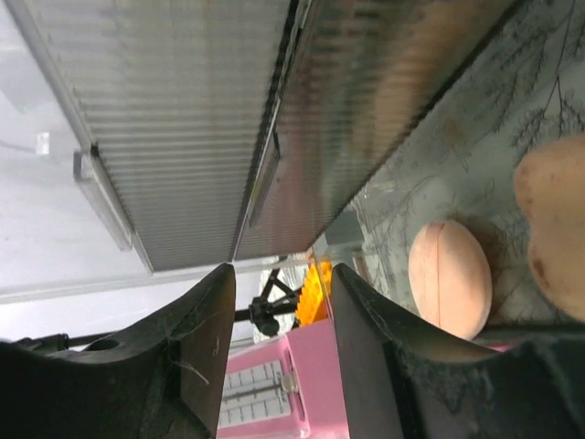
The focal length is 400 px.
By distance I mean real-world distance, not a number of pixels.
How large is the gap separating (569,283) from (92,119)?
0.431 feet

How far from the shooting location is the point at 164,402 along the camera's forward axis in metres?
0.06

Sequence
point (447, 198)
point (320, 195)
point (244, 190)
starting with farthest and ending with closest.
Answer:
point (447, 198) → point (320, 195) → point (244, 190)

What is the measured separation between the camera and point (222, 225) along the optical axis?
0.605 ft

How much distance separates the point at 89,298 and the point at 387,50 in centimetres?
78.1

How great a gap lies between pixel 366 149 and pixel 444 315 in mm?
95

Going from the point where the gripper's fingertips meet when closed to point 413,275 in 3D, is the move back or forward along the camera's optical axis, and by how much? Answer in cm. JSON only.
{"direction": "forward", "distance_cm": 6.6}

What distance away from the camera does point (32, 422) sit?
3.5 centimetres

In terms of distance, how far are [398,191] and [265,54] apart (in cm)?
18.7

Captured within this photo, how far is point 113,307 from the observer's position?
786 millimetres

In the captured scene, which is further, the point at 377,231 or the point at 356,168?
the point at 377,231

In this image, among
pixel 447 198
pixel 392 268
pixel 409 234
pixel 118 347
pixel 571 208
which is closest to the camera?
pixel 118 347

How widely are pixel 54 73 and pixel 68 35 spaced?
12mm

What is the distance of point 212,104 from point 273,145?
3.0cm

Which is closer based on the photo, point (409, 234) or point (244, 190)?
point (244, 190)

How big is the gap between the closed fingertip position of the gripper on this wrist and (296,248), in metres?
0.11

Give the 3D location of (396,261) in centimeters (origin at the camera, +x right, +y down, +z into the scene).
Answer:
(7.0, 2.8, 27.0)

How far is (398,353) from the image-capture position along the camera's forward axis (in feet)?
0.21

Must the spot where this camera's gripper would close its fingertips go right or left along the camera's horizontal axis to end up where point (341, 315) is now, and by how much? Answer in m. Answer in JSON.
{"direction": "right", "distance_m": 0.018}

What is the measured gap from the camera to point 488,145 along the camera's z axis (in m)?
0.18

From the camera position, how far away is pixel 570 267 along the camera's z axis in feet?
0.35

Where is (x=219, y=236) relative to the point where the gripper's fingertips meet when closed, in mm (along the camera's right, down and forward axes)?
(-33, -11, 51)

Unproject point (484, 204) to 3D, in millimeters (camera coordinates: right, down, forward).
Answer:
(90, -7, 185)

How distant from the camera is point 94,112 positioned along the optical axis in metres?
0.09

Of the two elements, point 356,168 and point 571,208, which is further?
point 356,168

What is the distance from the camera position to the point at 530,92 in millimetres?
155

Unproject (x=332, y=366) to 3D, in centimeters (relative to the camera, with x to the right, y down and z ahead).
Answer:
(3.1, 11.4, 30.7)
